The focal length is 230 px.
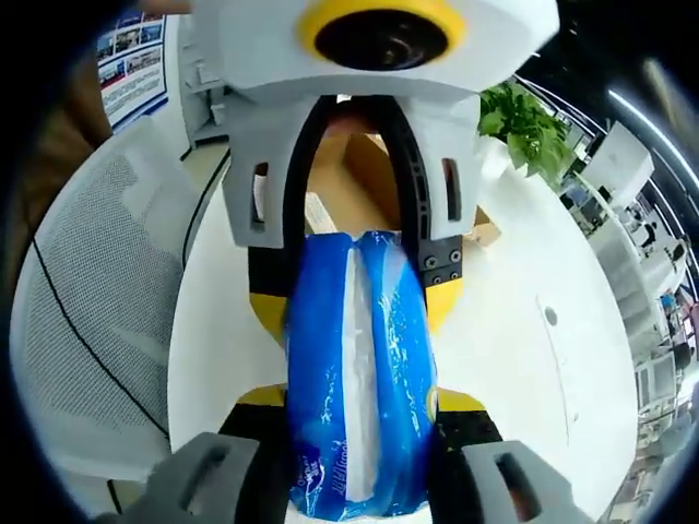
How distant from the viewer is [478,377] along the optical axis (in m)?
0.24

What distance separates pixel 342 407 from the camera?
68mm

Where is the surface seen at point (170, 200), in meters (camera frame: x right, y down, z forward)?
(-0.279, -0.120, 0.235)

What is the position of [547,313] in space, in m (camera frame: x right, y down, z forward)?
(0.349, 0.060, 0.324)

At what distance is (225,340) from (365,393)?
0.687 ft

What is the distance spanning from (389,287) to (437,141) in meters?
0.06

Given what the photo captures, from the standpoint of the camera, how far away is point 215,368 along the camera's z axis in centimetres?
19.7

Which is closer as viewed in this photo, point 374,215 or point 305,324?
point 305,324

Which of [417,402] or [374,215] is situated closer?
[417,402]

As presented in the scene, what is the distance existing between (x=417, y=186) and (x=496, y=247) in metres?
0.38

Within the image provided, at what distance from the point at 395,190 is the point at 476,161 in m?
0.26

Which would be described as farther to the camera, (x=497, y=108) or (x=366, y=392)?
(x=497, y=108)

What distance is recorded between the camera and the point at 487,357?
0.857ft

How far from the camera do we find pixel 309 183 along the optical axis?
1.184ft

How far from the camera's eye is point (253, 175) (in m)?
0.07

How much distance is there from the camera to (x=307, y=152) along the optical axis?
0.254 ft

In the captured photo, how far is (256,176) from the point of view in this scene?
0.247 feet

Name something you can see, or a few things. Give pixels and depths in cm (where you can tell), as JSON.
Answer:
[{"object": "green leafy plant", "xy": [524, 126], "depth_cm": 35.4}, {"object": "white mesh office chair", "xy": [98, 317]}, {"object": "brown cardboard box", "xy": [350, 186], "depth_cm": 37.6}]
